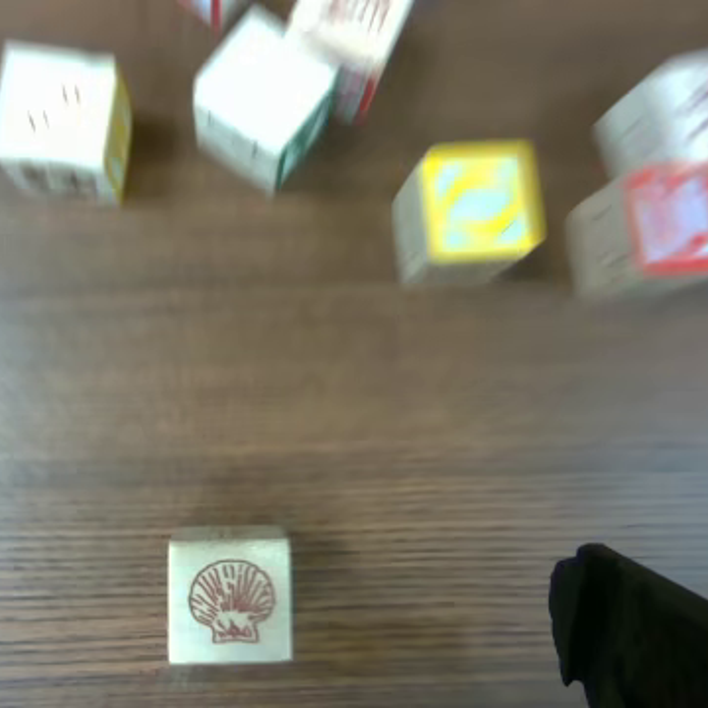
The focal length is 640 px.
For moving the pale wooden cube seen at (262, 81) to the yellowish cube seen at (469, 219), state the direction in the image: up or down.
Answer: down
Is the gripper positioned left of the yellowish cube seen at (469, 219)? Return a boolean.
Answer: true
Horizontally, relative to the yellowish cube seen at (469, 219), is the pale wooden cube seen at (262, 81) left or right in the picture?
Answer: left
